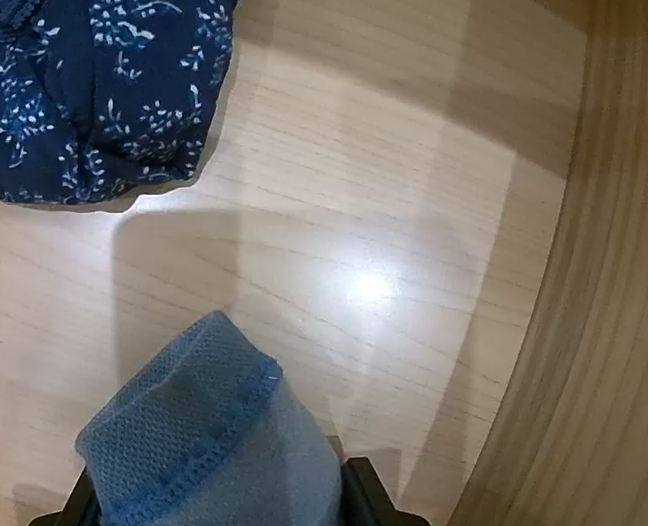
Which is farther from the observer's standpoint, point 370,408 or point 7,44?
point 370,408

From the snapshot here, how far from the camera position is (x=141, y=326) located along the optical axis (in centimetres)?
15.4

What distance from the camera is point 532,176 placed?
7.11 inches

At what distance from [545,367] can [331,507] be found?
0.340 feet

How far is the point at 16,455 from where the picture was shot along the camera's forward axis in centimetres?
14.6

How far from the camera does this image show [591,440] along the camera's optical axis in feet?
0.439

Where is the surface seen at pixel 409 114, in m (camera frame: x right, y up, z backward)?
(0.030, 0.051, -0.168)

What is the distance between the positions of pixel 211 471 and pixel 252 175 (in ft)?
0.312

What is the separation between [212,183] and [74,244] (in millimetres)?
48

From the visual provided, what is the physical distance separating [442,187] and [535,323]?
0.063 m

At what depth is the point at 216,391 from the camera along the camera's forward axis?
9.9 centimetres

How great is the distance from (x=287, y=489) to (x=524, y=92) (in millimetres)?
162

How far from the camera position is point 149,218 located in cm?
15.2

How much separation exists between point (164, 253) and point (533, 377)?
136 millimetres

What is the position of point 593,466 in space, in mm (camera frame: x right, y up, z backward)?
(84, -56, -128)

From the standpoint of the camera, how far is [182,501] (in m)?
0.088

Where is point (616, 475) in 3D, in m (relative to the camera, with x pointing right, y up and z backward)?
(0.086, -0.054, -0.117)

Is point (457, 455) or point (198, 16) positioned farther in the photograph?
point (457, 455)

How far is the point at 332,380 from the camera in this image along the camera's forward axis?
169 millimetres

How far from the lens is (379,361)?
17.2 centimetres

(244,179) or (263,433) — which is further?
(244,179)
